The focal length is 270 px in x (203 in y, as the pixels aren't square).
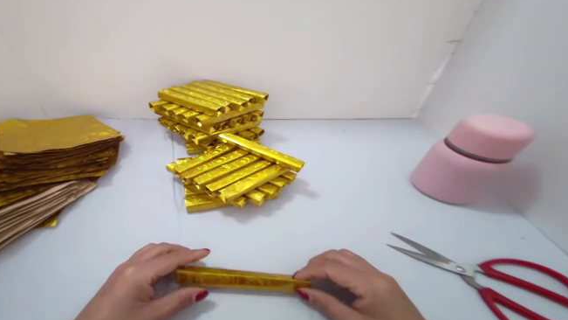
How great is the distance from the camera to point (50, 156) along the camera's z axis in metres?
0.339

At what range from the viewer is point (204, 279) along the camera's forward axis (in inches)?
12.29

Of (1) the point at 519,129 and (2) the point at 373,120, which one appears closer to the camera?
(1) the point at 519,129

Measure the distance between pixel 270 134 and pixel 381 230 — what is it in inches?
10.58

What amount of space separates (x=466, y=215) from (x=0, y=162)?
25.67 inches

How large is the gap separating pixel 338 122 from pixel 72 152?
0.531 metres

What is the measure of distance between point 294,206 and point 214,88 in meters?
0.285

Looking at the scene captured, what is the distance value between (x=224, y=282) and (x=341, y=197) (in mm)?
228

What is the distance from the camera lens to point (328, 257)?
1.082ft

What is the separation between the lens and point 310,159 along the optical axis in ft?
1.732

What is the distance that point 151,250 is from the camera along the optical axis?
28.9 centimetres

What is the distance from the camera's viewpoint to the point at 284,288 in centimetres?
32.9

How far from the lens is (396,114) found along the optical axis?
70.0cm

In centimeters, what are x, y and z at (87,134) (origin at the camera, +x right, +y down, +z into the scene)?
(-32.9, -4.9, 39.8)

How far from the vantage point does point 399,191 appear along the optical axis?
1.634 feet

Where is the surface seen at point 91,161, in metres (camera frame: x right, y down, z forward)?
(-0.298, 0.010, 0.381)

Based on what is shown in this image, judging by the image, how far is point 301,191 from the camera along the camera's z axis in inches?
18.18

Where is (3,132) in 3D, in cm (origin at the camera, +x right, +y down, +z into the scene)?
(-44.7, -4.6, 34.0)

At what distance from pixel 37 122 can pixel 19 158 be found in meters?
0.141

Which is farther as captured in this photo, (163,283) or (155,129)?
(155,129)

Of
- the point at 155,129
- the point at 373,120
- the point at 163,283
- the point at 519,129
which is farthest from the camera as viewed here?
the point at 373,120

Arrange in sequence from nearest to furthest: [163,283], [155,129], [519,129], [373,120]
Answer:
[163,283], [519,129], [155,129], [373,120]
